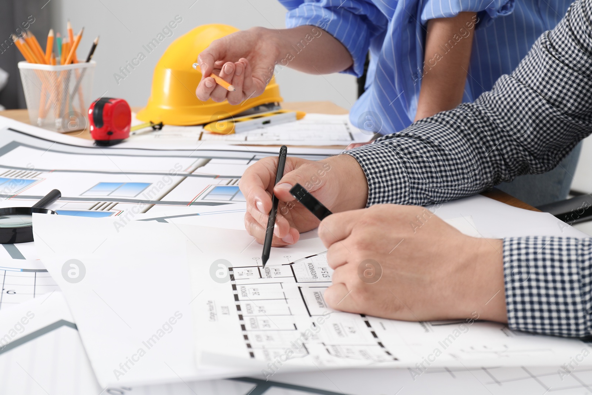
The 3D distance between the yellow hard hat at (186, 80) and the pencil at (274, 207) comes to 52.6 centimetres.
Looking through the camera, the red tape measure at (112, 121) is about 102.3 centimetres away.
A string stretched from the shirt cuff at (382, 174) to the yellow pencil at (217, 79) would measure 27.4 centimetres.
